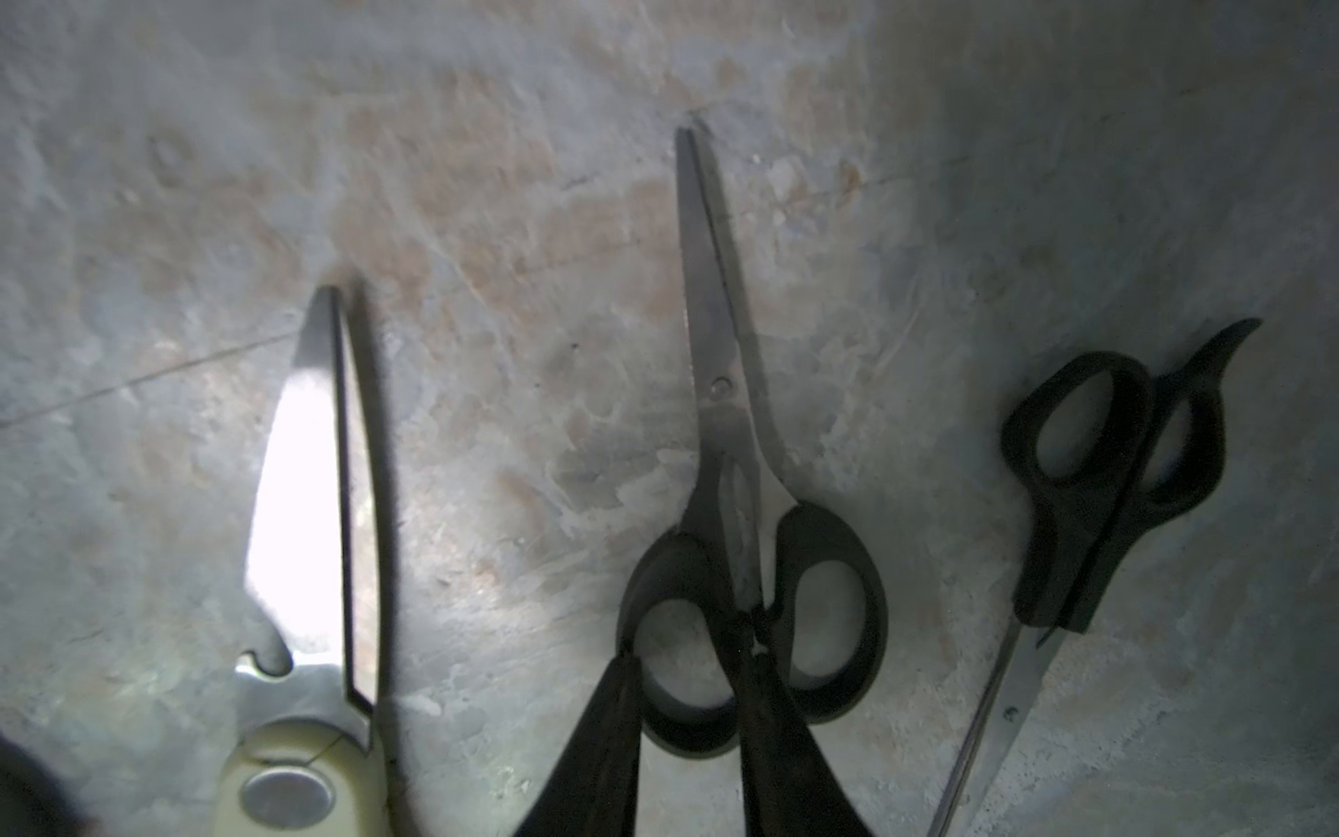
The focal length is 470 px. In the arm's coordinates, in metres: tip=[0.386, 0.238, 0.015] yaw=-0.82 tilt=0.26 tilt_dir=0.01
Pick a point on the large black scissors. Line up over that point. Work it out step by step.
Large black scissors: at (741, 588)
Where the gripper would land: (673, 639)
Error right in the image ≈ 0.014 m
Error up in the image ≈ 0.013 m
Image right, in the arm's axes = (cos(yaw), sin(yaw)) = (cos(-0.82), sin(-0.82)) = (0.682, -0.731)
Image up, in the arm's axes = (-sin(yaw), cos(yaw)) = (0.731, 0.682)
Move = error right × image right + error up × image up = 0.014 × (0.682, -0.731) + 0.013 × (0.731, 0.682) = (0.019, -0.001) m
Target = tip + move = (0.386, 0.238) + (0.019, -0.001) = (0.405, 0.237) m
Length of the move = √(0.019² + (-0.001)²) = 0.019 m
Lined up before the move (within 0.02 m)? 0.019 < 0.02, so yes
